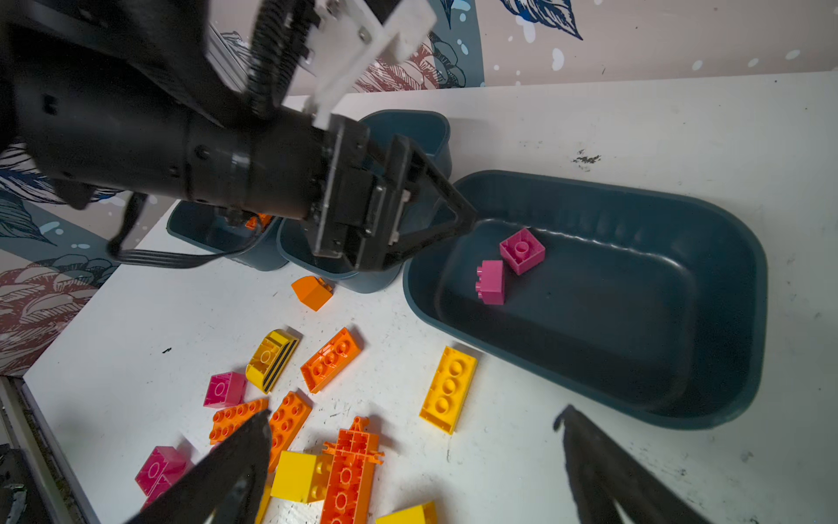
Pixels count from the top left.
From the camera's perspective, is 'to the right of the yellow oblong lego located at (455, 372)' a wrong description of where the magenta brick located at (225, 391) is? Answer: Yes
Suppose the picture is rotated 360 degrees. Which side of the gripper would the small orange brick located at (286, 421) then be on, right or left? Answer: Left
Exchanging the pink lego located at (522, 249) with the magenta brick located at (225, 391), does the magenta brick located at (225, 391) travel toward the image's left or right side? Answer: Right
If the two objects switched spots, which would shift left in the camera's view, the yellow oblong lego located at (455, 372) or the small orange brick located at (286, 421)? Answer: The yellow oblong lego
Measuring distance in pixels from the image's bottom edge, which of the small orange brick located at (286, 421) or the pink lego located at (522, 249) is closer? Answer: The small orange brick
